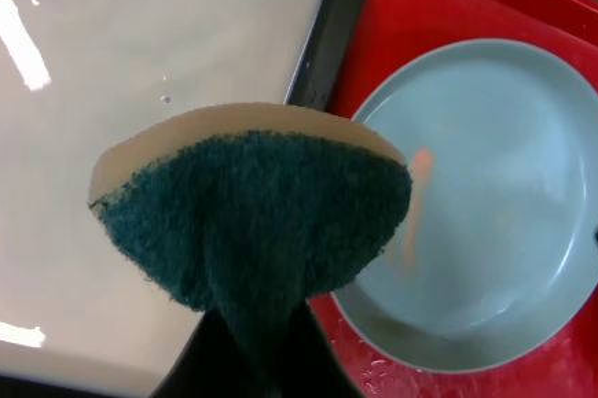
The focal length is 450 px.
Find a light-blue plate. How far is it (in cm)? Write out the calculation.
Location: (488, 102)
Edges: (465, 370), (502, 40)
Size in the image = sqrt((502 - 465)^2 + (370 - 40)^2) = 332 px
Actual size ≈ 19.0 cm
Distance = focal length * actual size / size in the image = 450 * 19.0 / 332 = 25.8 cm
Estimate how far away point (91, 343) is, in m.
0.231
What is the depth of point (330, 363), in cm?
6.3
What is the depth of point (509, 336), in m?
0.269
